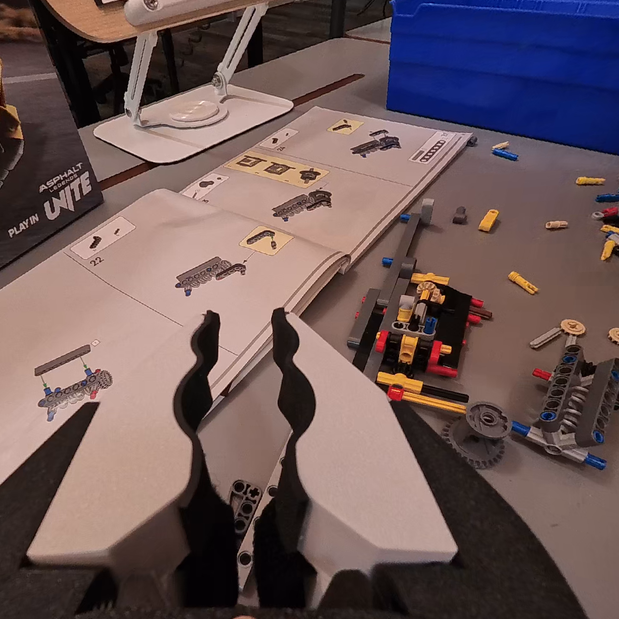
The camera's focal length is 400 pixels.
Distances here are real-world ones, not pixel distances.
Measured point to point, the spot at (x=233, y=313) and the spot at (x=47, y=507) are 205 millimeters apart.
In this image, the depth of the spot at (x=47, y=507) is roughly 60 millimeters.
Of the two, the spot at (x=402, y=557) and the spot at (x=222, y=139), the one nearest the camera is the spot at (x=402, y=557).
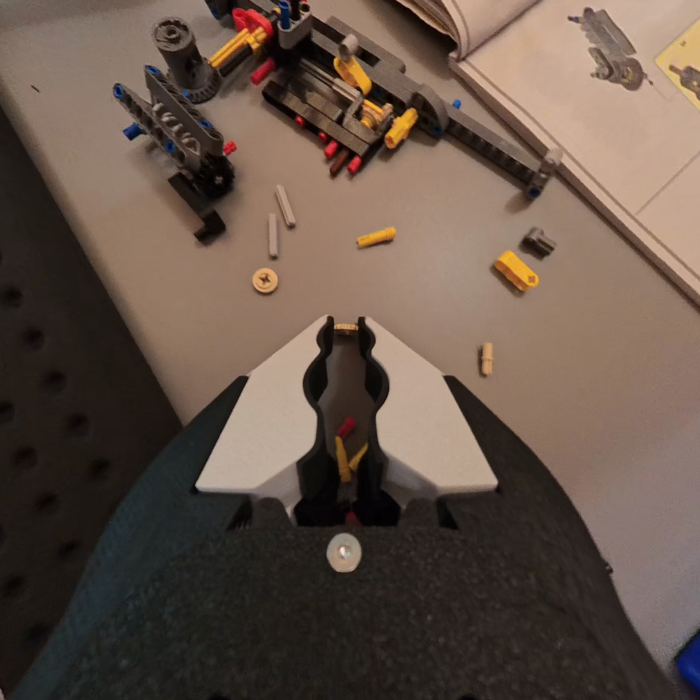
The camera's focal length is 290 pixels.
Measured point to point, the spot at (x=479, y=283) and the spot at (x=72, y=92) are 254 millimeters apart.
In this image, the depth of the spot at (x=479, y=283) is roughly 160 millimeters.
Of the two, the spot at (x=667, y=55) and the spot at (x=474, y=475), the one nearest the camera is the spot at (x=474, y=475).
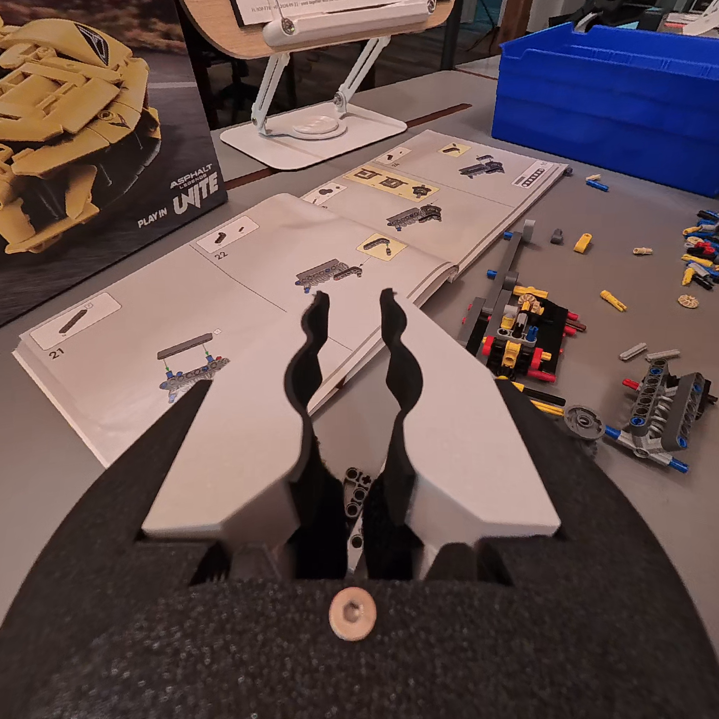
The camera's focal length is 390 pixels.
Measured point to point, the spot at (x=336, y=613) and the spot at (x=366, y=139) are 557 millimeters apart.
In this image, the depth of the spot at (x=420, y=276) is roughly 287 millimeters.
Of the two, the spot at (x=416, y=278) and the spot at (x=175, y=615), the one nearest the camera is the spot at (x=175, y=615).
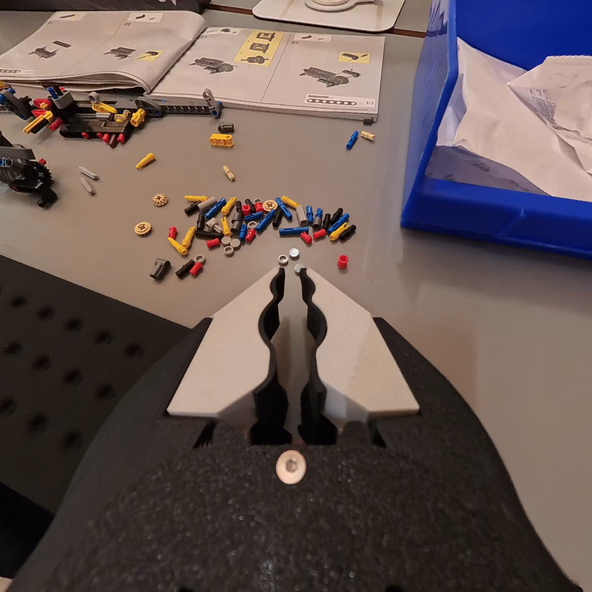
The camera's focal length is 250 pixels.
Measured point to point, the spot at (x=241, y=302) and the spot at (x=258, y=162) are 192 millimeters apart.
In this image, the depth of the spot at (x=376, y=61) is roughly 318 millimeters.
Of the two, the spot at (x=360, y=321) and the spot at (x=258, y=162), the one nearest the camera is the spot at (x=360, y=321).
